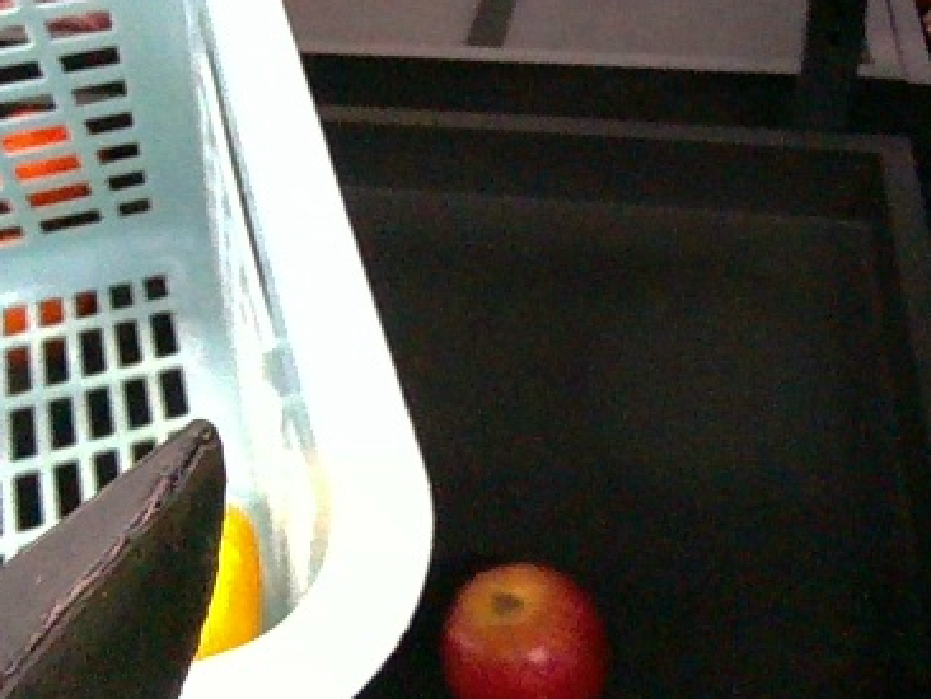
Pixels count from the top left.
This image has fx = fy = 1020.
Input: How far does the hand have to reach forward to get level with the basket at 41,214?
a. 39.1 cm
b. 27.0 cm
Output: b.
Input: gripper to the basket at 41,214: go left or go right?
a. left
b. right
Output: a.
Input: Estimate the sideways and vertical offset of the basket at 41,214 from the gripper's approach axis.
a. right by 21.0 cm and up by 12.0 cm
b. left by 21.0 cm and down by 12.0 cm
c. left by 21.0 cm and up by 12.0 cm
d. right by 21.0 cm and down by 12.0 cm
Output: b.
